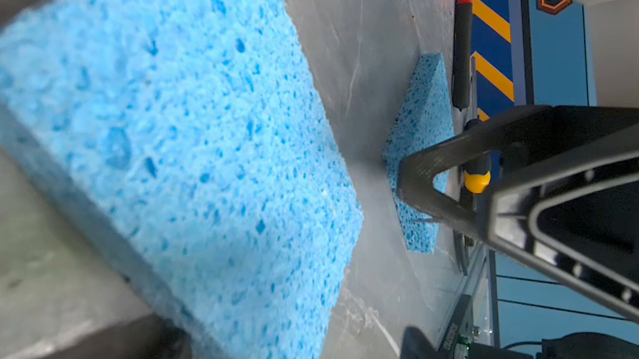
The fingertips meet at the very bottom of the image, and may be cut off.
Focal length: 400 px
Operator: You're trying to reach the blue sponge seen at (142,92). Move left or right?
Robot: left
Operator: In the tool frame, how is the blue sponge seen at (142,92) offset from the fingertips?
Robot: left by 1.1 inches, up by 2.4 inches and forward by 0.2 inches
